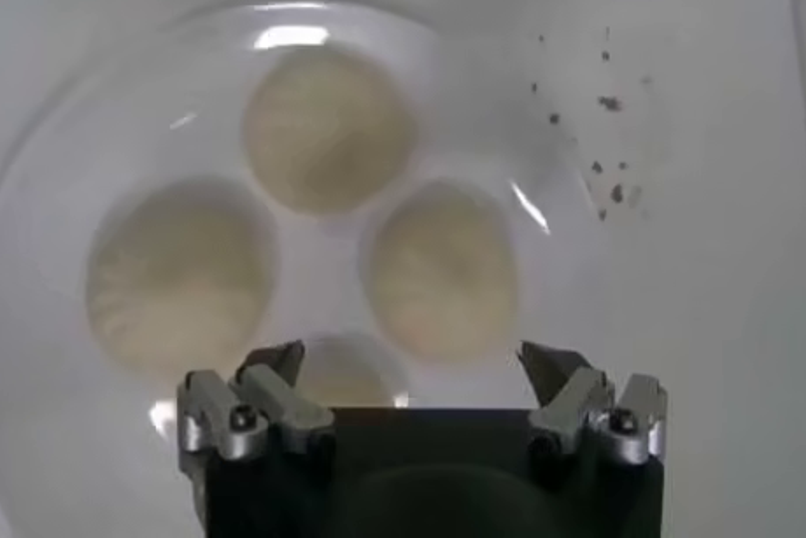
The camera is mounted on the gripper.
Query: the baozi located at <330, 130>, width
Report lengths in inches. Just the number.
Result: 3
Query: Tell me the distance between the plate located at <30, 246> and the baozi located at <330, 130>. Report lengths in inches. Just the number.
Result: 6
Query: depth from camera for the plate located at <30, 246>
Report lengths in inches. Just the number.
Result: 11
